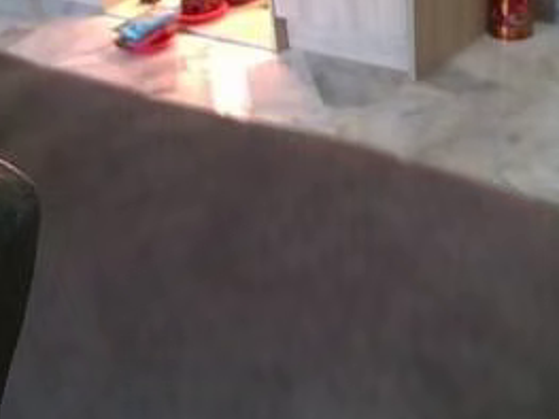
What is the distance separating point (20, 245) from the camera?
0.318 ft

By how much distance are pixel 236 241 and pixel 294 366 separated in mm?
89

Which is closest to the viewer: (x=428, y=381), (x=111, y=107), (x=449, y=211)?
(x=428, y=381)

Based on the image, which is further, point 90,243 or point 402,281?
point 90,243

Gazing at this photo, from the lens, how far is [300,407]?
0.40 m

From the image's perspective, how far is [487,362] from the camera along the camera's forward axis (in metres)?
0.39

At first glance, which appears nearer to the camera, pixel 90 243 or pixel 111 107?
pixel 90 243

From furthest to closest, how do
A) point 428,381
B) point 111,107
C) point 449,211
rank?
point 111,107 > point 449,211 > point 428,381

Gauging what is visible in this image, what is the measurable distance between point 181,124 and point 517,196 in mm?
229

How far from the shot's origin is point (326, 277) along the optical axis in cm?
43.4

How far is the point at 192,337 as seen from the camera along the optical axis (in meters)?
0.44

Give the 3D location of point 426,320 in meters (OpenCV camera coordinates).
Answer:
(0.067, 0.051, 0.403)

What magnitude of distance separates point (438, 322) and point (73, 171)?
267mm

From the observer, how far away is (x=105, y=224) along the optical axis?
50.7cm

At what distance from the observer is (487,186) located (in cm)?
48.9

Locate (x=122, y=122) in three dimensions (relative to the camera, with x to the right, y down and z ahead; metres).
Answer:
(-0.110, -0.061, 0.591)

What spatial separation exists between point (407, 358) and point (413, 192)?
0.378 ft

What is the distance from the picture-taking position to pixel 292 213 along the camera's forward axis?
18.68 inches

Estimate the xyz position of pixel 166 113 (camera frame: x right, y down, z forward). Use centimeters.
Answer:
(-8.0, -6.7, 59.8)

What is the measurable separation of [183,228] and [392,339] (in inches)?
5.71

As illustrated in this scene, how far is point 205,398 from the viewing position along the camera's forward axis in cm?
42.1

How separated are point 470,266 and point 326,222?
0.08 m
